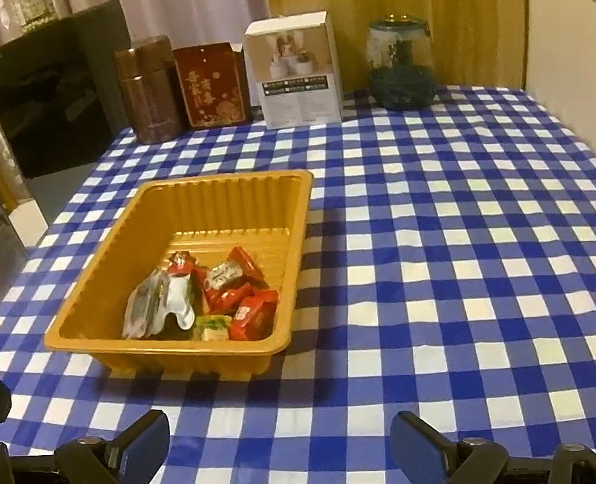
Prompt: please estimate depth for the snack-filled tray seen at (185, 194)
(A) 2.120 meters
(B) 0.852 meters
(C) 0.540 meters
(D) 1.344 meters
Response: (C) 0.540 meters

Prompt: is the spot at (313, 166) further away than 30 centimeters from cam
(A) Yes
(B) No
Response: (A) Yes

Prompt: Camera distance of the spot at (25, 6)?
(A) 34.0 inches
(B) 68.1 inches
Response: (A) 34.0 inches

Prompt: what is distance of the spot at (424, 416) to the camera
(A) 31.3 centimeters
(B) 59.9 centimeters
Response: (A) 31.3 centimeters

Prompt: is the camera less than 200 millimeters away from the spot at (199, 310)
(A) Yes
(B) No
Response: (B) No

